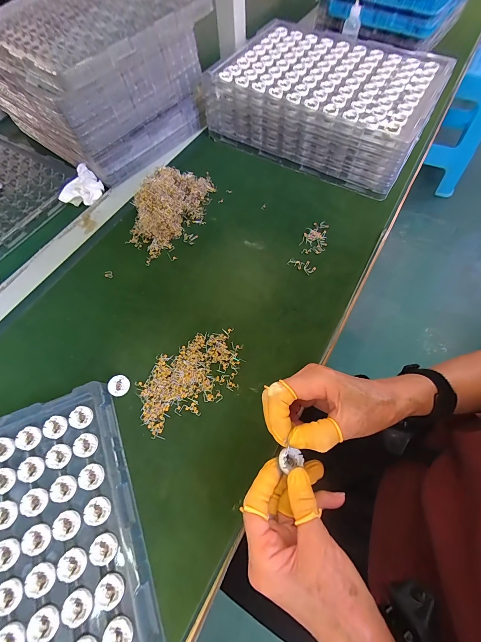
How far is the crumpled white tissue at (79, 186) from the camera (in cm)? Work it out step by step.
Edge pixels: (84, 164), (60, 201)
True size ≈ 7.5 cm
Size in the image = sqrt((84 - 60)^2 + (201 - 164)^2) = 44 px
Focal length ≈ 270 px
Distance from the camera = focal length * true size / size in the image = 270 * 7.5 / 44 = 46.0 cm
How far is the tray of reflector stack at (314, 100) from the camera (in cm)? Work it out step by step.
Edge pixels: (211, 68), (414, 147)
True size ≈ 36.3 cm
Size in the image = sqrt((414 - 211)^2 + (147 - 68)^2) = 218 px
Distance from the camera = focal length * true size / size in the image = 270 * 36.3 / 218 = 45.0 cm
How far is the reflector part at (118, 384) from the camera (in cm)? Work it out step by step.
Edge pixels: (107, 385), (130, 385)
True size ≈ 2.7 cm
Size in the image = 130 - 107 = 23 px
Distance from the camera = focal length * true size / size in the image = 270 * 2.7 / 23 = 31.7 cm
